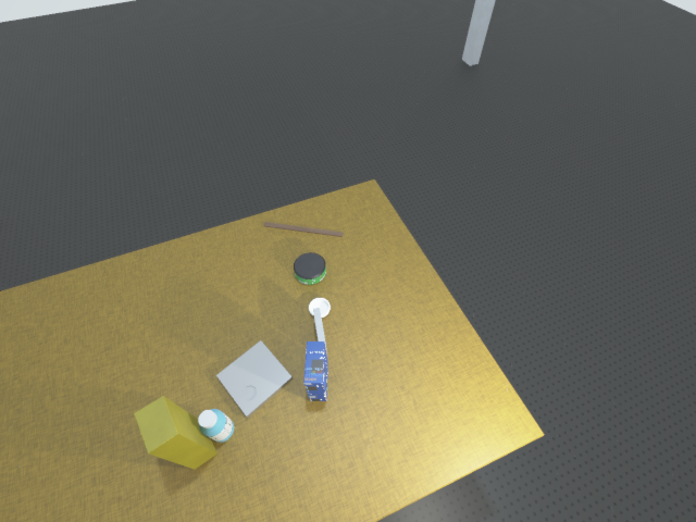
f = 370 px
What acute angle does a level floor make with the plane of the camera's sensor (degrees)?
about 35 deg

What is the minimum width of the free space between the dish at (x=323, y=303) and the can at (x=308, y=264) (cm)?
about 5.1 centimetres

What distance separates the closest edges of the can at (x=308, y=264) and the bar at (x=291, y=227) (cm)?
about 9.0 centimetres

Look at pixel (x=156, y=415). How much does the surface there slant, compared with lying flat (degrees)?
about 0 deg

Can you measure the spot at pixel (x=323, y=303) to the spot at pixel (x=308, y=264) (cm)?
about 11.2 centimetres

